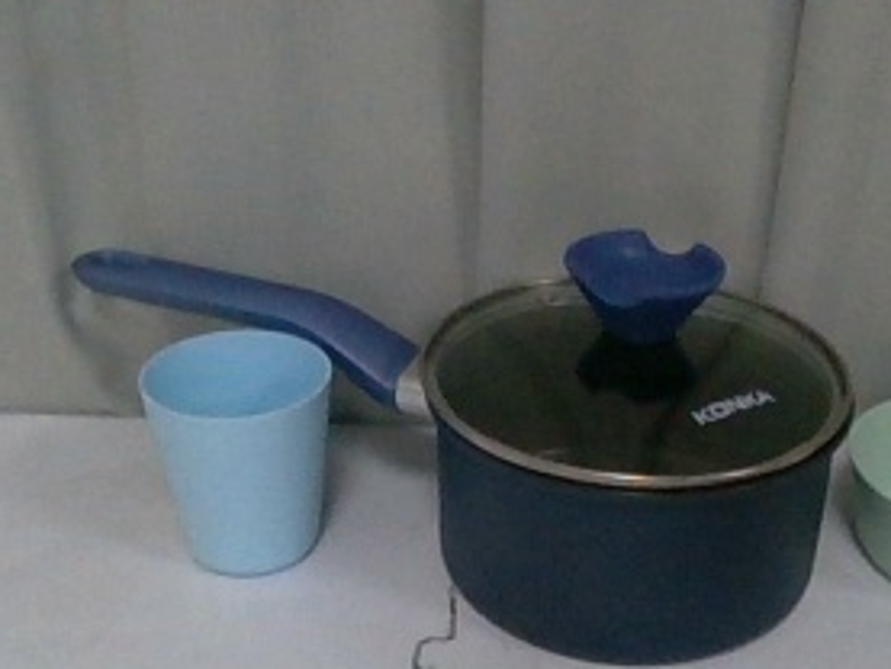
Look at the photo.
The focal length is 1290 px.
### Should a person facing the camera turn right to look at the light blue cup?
Yes.

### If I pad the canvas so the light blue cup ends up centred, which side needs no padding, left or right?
Right.

